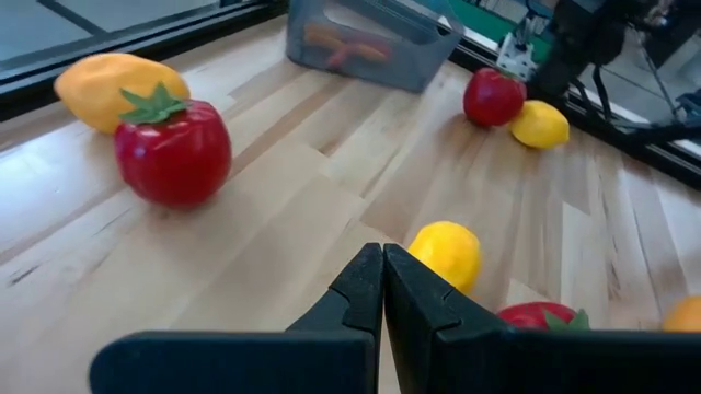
Edge to edge, the red fruit at (495, 93) spans 0.064 m.
Out of the yellow fruit at (444, 246) and the grey bin, the one further from the camera is the grey bin.
The photo places the yellow-orange oval fruit at (105, 72) at a depth of 0.222 m.
